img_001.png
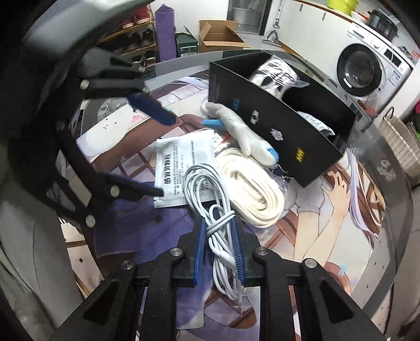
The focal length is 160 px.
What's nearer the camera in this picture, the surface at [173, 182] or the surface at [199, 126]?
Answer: The surface at [173, 182].
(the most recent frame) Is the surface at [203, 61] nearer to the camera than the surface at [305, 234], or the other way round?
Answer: The surface at [305, 234].
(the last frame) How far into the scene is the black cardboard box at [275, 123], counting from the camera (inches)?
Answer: 5.8 in.
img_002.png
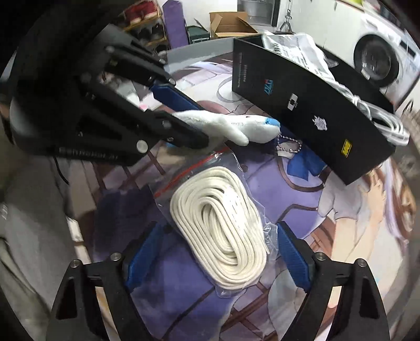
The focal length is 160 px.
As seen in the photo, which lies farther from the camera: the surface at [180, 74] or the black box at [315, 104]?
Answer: The surface at [180, 74].
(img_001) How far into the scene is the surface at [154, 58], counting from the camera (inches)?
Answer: 36.6 in.
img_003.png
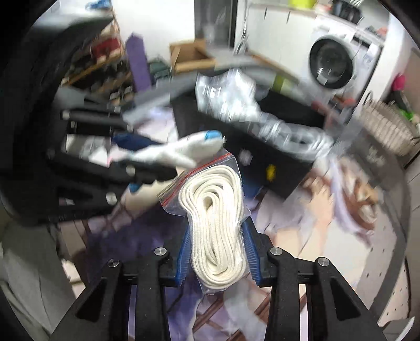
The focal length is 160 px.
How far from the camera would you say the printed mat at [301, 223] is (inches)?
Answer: 6.8 in.
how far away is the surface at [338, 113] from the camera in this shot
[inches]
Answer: 37.0 in.
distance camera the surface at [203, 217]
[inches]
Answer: 4.5 in.
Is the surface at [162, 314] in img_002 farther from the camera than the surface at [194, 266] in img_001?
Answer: Yes.
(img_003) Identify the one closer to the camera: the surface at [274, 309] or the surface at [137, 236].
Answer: The surface at [274, 309].
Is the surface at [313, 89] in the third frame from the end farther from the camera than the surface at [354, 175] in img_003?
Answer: No.
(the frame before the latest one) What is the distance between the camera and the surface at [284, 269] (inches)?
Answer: 4.1 in.
